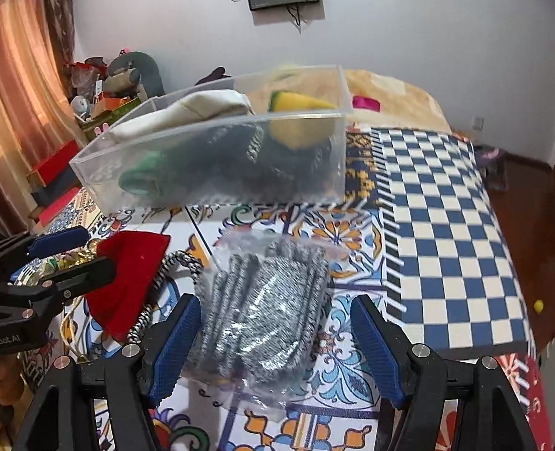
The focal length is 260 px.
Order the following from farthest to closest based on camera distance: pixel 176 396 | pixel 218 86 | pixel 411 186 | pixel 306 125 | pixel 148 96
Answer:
pixel 148 96, pixel 218 86, pixel 411 186, pixel 306 125, pixel 176 396

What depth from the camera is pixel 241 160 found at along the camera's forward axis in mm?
169

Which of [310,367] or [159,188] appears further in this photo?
[159,188]

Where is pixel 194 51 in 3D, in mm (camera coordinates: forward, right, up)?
(1344, -536, 1150)

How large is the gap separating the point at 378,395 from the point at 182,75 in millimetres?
1907

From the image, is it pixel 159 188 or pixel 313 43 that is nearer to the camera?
pixel 159 188

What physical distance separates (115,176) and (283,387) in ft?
0.70

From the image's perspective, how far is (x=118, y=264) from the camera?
0.495 feet

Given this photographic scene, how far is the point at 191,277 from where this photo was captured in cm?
15.8

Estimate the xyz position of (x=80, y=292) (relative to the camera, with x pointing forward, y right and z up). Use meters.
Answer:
(0.112, -0.113, -0.037)

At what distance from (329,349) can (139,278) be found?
0.12m

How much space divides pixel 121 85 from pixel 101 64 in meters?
0.36

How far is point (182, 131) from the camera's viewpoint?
0.15 m

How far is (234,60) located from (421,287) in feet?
5.51

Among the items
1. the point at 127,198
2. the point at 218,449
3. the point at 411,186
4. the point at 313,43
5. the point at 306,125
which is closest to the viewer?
the point at 218,449

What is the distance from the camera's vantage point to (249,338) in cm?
10.1

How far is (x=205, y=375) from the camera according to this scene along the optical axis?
107 millimetres

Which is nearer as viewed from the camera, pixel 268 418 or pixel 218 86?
pixel 268 418

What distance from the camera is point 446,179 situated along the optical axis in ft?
0.61

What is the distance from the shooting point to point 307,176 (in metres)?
0.17

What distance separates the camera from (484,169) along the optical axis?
41.36 inches

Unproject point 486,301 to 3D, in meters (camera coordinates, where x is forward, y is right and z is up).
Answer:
(0.108, 0.123, -0.043)

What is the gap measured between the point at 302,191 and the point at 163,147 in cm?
10.6
